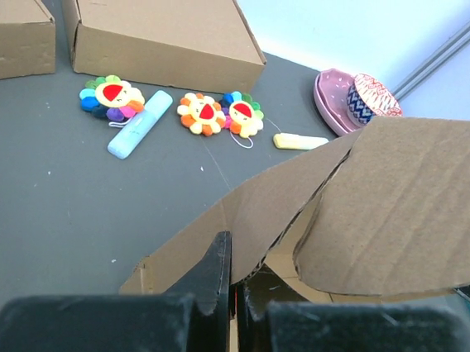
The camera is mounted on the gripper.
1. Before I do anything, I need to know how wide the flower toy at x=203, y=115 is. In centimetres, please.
The flower toy at x=203, y=115: about 6.4 centimetres.
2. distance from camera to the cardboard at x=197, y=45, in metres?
About 0.422 metres.
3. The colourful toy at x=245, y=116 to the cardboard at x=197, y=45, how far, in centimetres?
Straight line: 11.3 centimetres.
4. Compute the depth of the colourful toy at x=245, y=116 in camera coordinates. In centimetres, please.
About 46.7 centimetres.
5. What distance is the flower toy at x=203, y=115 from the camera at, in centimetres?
That's 42.6 centimetres.
